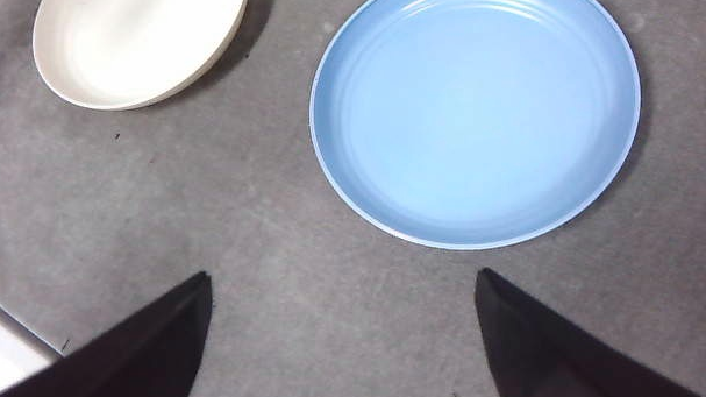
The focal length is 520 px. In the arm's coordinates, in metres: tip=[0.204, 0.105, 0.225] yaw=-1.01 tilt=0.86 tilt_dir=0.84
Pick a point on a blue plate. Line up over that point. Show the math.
Blue plate: pixel (476, 103)
Spot straight below the gripper: (452, 363)
Gap right in the image ≈ 0.030 m
Gap up in the image ≈ 0.159 m
Image right, in the arm's axes = (cos(yaw), sin(yaw)) = (cos(-1.01), sin(-1.01)) = (0.532, -0.847)
Image up, in the arm's axes = (-sin(yaw), cos(yaw)) = (0.847, 0.532)
Move = gap right * image right + gap up * image up = 0.030 * (0.532, -0.847) + 0.159 * (0.847, 0.532) = (0.151, 0.059) m
Target = tip + move = (0.204, 0.105) + (0.151, 0.059) = (0.355, 0.164) m
Length of the move = sqrt(0.151^2 + 0.059^2) = 0.162 m
Lined up before the move (within 0.02 m)? 0.162 >= 0.02, so no
